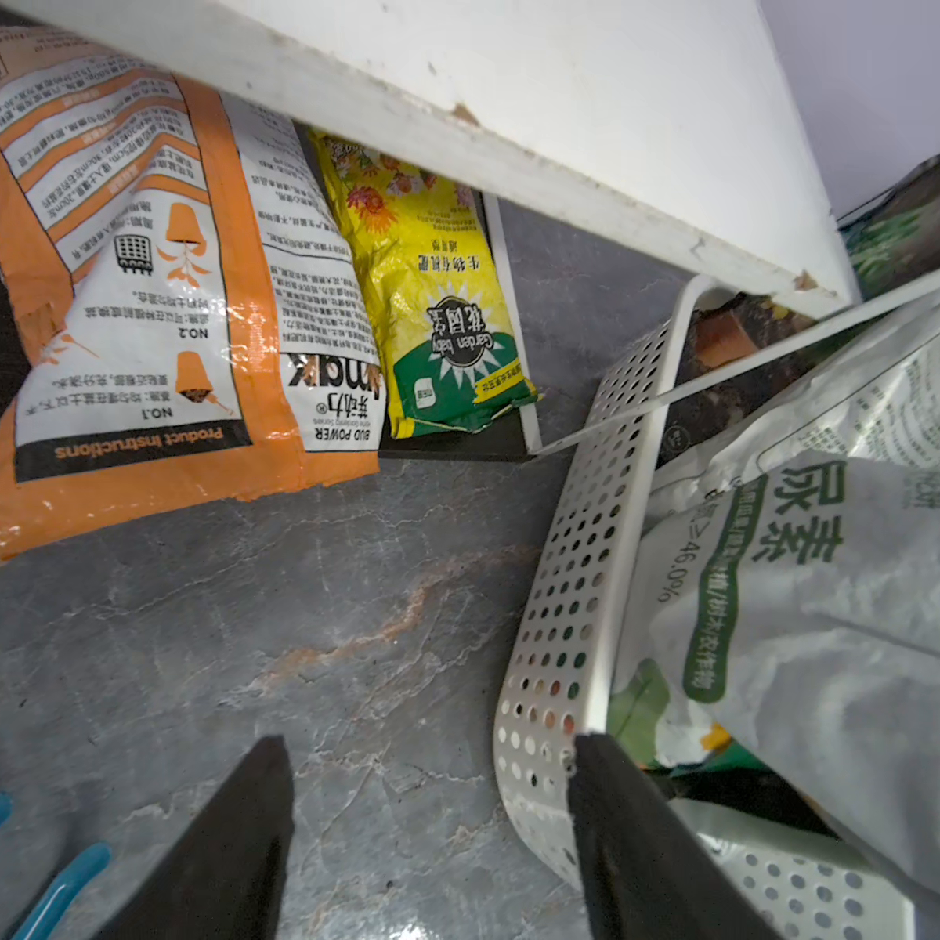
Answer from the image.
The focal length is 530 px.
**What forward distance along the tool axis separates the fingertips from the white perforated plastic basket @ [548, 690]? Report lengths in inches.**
3.8 in.

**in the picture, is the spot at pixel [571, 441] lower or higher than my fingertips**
The spot at pixel [571, 441] is higher in the picture.

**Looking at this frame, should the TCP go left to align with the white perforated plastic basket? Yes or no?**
no

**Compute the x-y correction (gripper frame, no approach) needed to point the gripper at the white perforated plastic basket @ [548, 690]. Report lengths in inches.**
Move the gripper 2.0 in to the right and 3.6 in down.

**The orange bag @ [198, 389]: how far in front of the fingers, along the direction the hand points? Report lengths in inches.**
It's 3.6 in.

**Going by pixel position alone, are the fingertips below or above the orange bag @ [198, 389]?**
In the photo, the fingertips are below the orange bag @ [198, 389].

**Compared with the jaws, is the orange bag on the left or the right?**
Left!

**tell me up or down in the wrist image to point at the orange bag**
Nudge it up.

